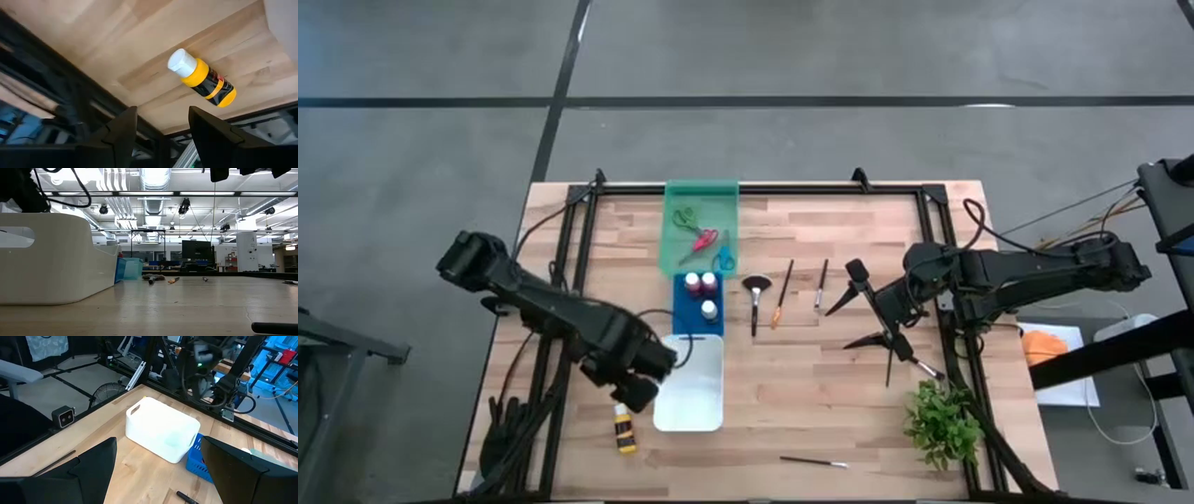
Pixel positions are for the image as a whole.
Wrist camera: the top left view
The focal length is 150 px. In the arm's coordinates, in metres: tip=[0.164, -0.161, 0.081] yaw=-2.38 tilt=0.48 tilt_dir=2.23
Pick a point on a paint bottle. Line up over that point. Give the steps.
Paint bottle: pixel (202, 79)
Where the gripper would land: (163, 42)
Gap right in the image ≈ 0.046 m
Gap up in the image ≈ -0.029 m
Image right, in the arm's axes = (cos(yaw), sin(yaw)) = (cos(-2.38), sin(-2.38)) = (-0.724, -0.690)
Image up, in the arm's axes = (-sin(yaw), cos(yaw)) = (0.690, -0.724)
Move = gap right × image right + gap up × image up = 0.046 × (-0.724, -0.690) + (-0.029) × (0.690, -0.724) = (-0.053, -0.011) m
Goal = tip + move = (0.164, -0.161) + (-0.053, -0.011) = (0.111, -0.172) m
Distance to move = √((-0.053)² + (-0.011)²) = 0.054 m
Already lined up (within 0.02 m)? 0.054 ≥ 0.02, so no
